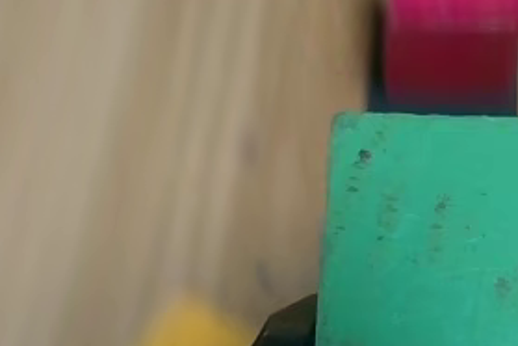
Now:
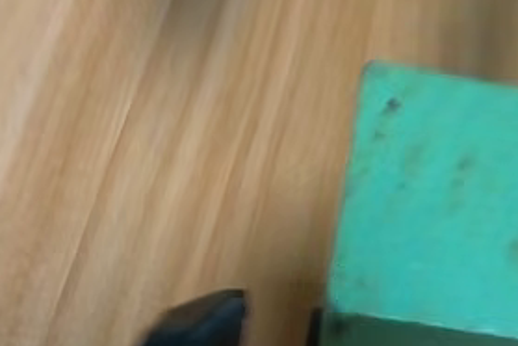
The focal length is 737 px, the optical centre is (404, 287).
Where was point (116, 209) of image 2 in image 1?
out of view
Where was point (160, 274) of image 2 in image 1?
out of view
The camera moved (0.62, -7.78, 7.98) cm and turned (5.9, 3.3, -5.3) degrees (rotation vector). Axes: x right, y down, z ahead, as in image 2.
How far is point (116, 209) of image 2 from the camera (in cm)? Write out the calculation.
Same point in image 1: out of view, so can't triangulate
Estimated depth ≈ 18.2 cm
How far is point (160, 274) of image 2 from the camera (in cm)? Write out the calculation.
Same point in image 1: out of view, so can't triangulate
Estimated depth ≈ 17.6 cm
